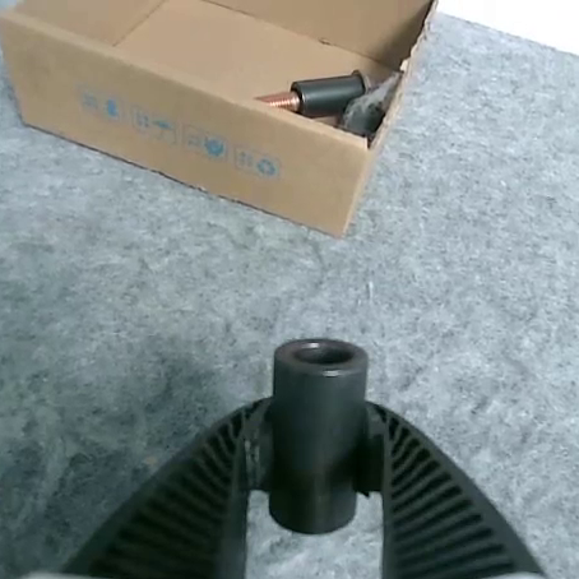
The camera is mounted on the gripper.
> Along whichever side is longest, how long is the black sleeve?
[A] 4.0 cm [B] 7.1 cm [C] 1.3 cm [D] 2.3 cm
A
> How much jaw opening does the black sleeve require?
1.8 cm
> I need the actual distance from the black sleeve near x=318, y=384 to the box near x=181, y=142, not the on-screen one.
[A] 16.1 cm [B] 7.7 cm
A
